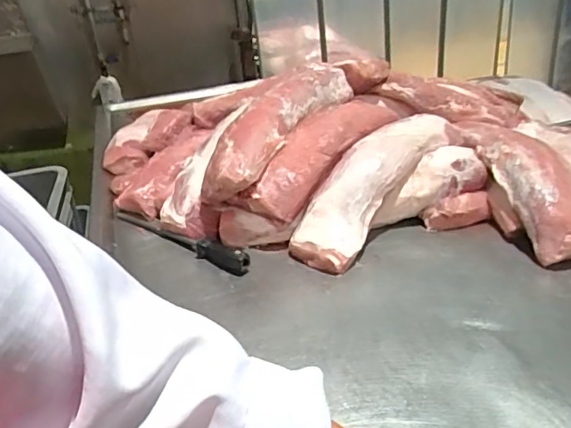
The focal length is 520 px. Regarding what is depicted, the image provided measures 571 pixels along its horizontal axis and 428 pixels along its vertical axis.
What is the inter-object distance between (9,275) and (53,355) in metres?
0.047

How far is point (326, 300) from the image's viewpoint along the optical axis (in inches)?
34.52

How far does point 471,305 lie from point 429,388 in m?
0.200

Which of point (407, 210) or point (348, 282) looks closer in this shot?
point (348, 282)

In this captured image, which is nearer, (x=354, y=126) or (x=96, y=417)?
(x=96, y=417)

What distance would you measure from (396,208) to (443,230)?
10.2cm

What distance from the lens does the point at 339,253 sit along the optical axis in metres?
0.926

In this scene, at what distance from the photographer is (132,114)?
2.066 meters

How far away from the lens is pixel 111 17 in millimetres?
2479

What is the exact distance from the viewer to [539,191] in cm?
92.2

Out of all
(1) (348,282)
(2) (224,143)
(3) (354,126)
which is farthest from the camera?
(3) (354,126)

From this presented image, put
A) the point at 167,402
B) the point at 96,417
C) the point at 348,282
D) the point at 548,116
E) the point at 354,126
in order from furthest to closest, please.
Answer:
the point at 548,116
the point at 354,126
the point at 348,282
the point at 167,402
the point at 96,417

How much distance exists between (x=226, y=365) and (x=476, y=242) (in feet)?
2.574

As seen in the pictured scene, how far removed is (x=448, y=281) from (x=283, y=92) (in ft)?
1.740

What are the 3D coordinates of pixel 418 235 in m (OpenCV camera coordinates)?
(0.264, 0.043, 1.038)

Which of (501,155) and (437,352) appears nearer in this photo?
(437,352)

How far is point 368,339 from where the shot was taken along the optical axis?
763 millimetres

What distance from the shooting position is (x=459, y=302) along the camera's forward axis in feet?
2.714

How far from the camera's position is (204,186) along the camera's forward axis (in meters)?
0.982

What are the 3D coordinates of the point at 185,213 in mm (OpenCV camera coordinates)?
(-202, -1, 1054)

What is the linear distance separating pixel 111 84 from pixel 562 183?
2.278 m

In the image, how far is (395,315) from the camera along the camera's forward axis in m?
0.806

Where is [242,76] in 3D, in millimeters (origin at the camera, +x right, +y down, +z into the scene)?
(-231, -735, 2790)
